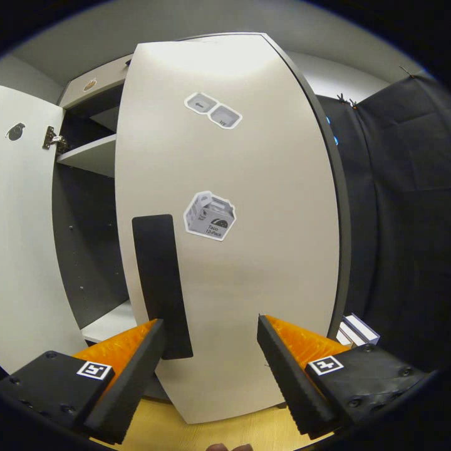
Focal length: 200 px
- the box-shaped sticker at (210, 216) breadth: 2.0 in
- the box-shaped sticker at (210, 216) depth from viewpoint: 8.3 in
